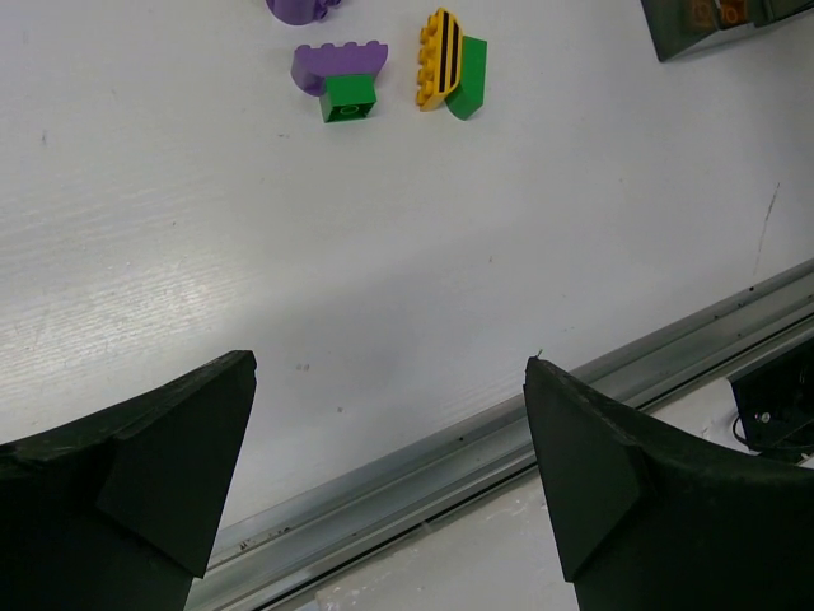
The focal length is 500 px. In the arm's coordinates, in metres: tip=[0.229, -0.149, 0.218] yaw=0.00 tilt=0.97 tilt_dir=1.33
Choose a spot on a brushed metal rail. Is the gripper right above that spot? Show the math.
Brushed metal rail: at (509, 444)
Going straight down, the gripper lands at: (303, 347)
Error right in the picture ≈ 0.167 m
Error up in the picture ≈ -0.080 m
Picture right, in the arm's axes = (cos(yaw), sin(yaw)) = (cos(0.00), sin(0.00)) = (1.000, 0.000)
Picture up, in the arm's axes = (-sin(yaw), cos(yaw)) = (0.000, 1.000)
Move = error right × picture right + error up × picture up = 0.167 × (1.000, 0.000) + (-0.080) × (0.000, 1.000) = (0.167, -0.080) m
Goal = tip + move = (0.229, -0.149) + (0.167, -0.080) = (0.396, -0.229) m
Distance to move = √(0.167² + (-0.080)²) = 0.185 m
Lined up (within 0.02 m)? 0.185 ≥ 0.02, so no
